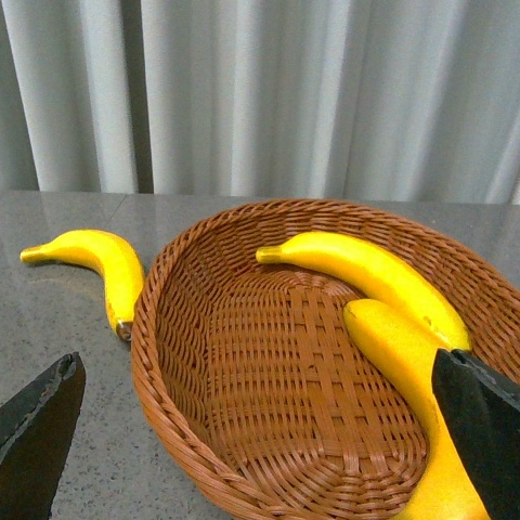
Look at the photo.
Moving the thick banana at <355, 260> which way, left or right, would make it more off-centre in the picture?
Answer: right
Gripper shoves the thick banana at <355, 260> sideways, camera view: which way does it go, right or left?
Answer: right
